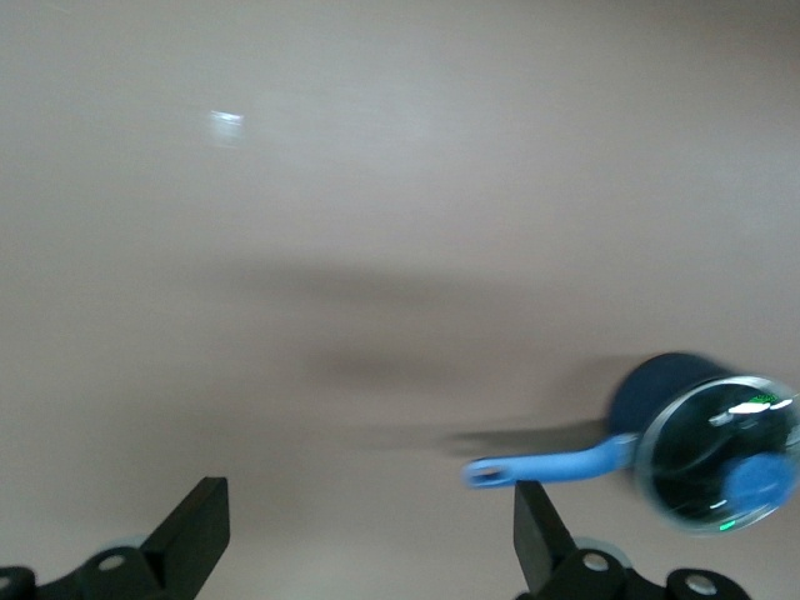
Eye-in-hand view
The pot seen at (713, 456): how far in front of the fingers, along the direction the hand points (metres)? Approx. 0.277 metres.
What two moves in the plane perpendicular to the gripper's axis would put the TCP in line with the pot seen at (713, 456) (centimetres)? Move the gripper 29.9 centimetres right and 10.4 centimetres down.
